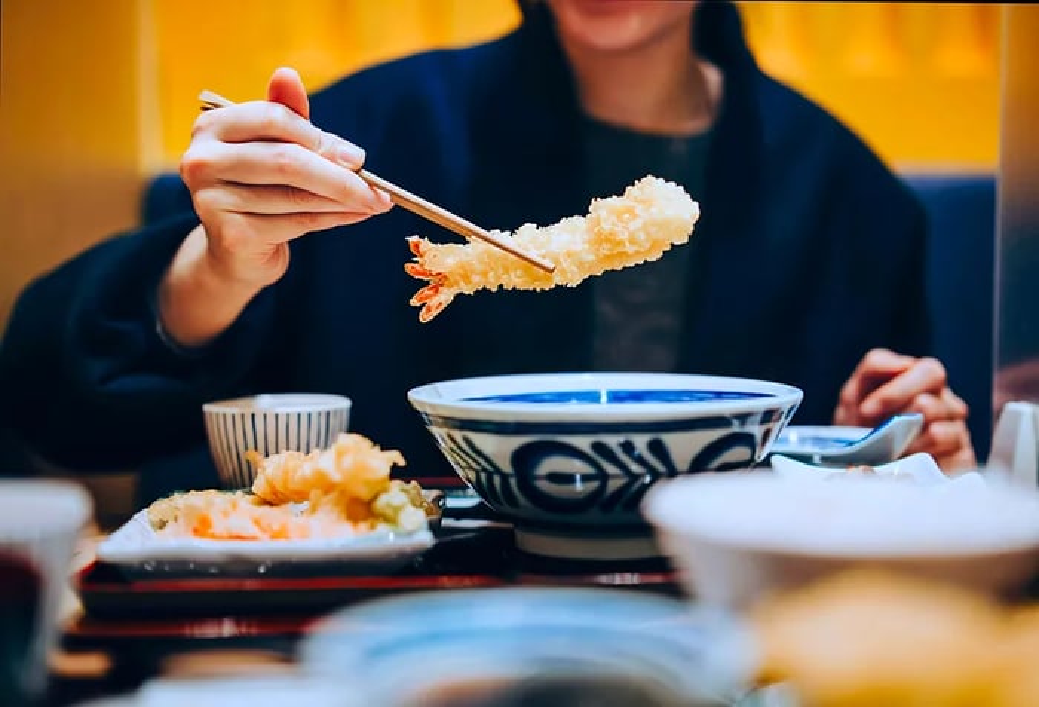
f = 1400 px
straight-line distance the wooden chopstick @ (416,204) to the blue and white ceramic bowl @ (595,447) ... 0.177m
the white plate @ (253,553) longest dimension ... 0.129m
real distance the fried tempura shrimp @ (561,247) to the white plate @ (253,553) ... 0.266m
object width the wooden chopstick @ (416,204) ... 0.008m
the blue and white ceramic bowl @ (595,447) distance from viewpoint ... 0.556m
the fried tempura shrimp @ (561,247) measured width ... 0.034m
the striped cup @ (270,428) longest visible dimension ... 0.078m
